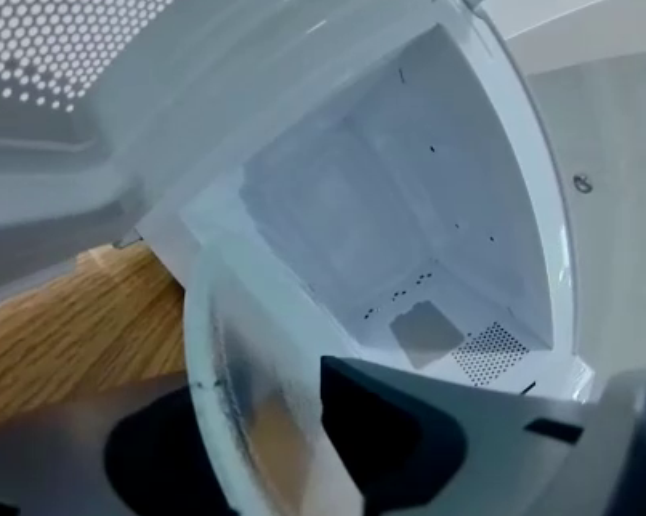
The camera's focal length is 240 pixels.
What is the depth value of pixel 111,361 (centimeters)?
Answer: About 7.4 centimeters
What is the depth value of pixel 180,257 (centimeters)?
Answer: About 11.2 centimeters
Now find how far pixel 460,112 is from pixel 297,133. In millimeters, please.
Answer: About 199 millimeters
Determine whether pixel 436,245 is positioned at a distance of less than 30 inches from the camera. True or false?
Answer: True
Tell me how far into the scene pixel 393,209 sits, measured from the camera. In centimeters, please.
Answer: About 35.7 centimeters
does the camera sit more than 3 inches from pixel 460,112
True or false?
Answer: True
